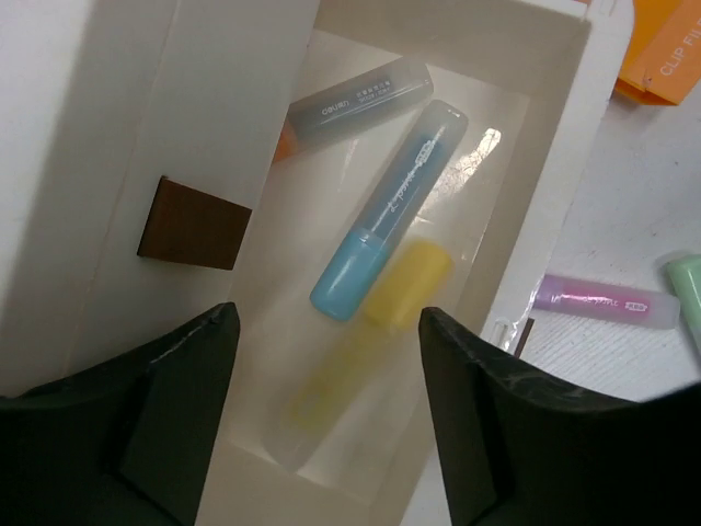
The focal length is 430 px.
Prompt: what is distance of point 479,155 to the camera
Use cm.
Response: 21.4

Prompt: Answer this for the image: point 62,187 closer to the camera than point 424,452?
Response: yes

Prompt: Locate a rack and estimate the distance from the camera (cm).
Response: not in this picture

